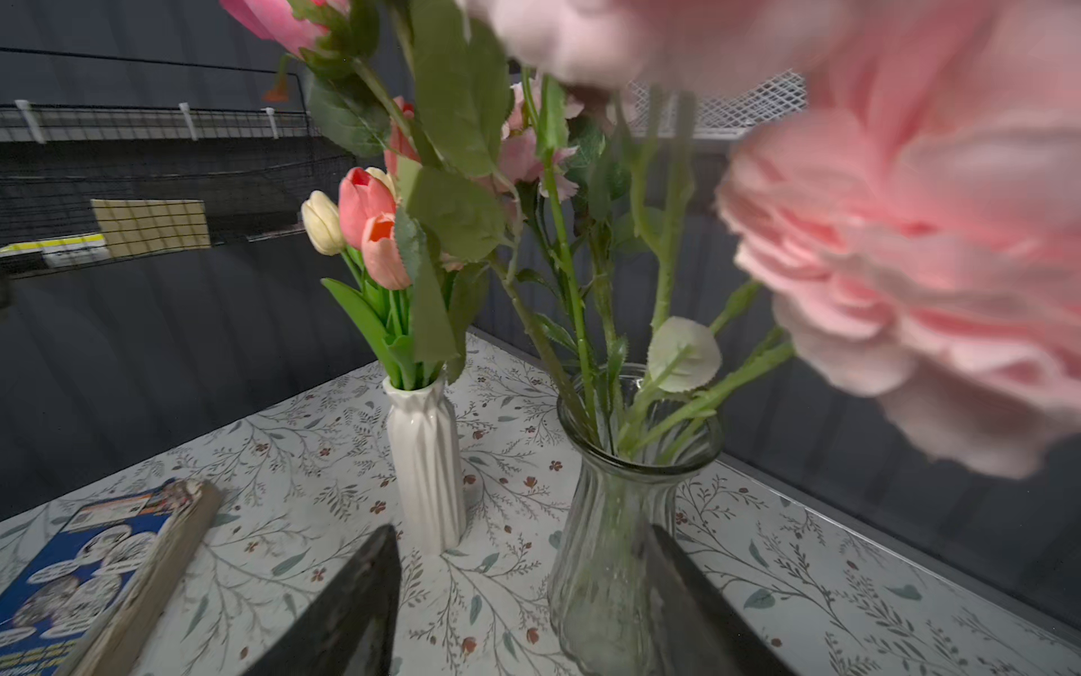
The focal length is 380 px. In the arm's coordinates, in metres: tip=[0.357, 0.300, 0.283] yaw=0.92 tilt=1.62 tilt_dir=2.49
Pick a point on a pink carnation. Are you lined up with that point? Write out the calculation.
Pink carnation: pixel (902, 203)
Where the gripper would land if lowered straight down: (526, 547)
Offset right in the image: about 0.049 m
Offset up in the image: about -0.015 m (measured in the arm's xy plane; from this camera angle, the point appears above the landing spot)
Image right, in the arm's axes = (cos(yaw), sin(yaw)) = (cos(0.92), sin(0.92)) = (0.606, 0.796)
Image up, in the arm's axes = (-sin(yaw), cos(yaw)) = (-0.796, 0.606)
Move = offset right * image right + offset up * image up = 0.049 * (0.606, 0.796) + (-0.015) * (-0.796, 0.606) = (0.042, 0.030) m
New position = tip + move = (0.357, 0.300) + (0.042, 0.030) = (0.399, 0.330) m
Length of the move = sqrt(0.042^2 + 0.030^2) = 0.052 m
Lined up (within 0.02 m)? 0.052 >= 0.02, so no
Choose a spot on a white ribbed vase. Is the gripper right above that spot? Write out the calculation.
White ribbed vase: pixel (422, 430)
Where the gripper would land if lowered straight down: (526, 547)
Offset right in the image: about -0.086 m
Offset up in the image: about 0.189 m
Image right, in the arm's axes = (cos(yaw), sin(yaw)) = (cos(0.92), sin(0.92)) = (0.606, 0.796)
Image up, in the arm's axes = (-sin(yaw), cos(yaw)) = (-0.796, 0.606)
Move = offset right * image right + offset up * image up = -0.086 * (0.606, 0.796) + 0.189 * (-0.796, 0.606) = (-0.203, 0.046) m
New position = tip + move = (0.357, 0.300) + (-0.203, 0.046) = (0.154, 0.346) m
Length of the move = sqrt((-0.203)^2 + 0.046^2) = 0.208 m
Lined up (within 0.02 m)? 0.208 >= 0.02, so no
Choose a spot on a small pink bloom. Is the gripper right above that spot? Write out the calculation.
Small pink bloom: pixel (366, 198)
Where the gripper would land if lowered straight down: (526, 547)
Offset right in the image: about -0.092 m
Offset up in the image: about 0.155 m
Image right, in the arm's axes = (cos(yaw), sin(yaw)) = (cos(0.92), sin(0.92)) = (0.606, 0.796)
Image up, in the arm's axes = (-sin(yaw), cos(yaw)) = (-0.796, 0.606)
Move = offset right * image right + offset up * image up = -0.092 * (0.606, 0.796) + 0.155 * (-0.796, 0.606) = (-0.179, 0.021) m
New position = tip + move = (0.357, 0.300) + (-0.179, 0.021) = (0.178, 0.321) m
Length of the move = sqrt((-0.179)^2 + 0.021^2) = 0.180 m
Lined up (within 0.02 m)? 0.180 >= 0.02, so no
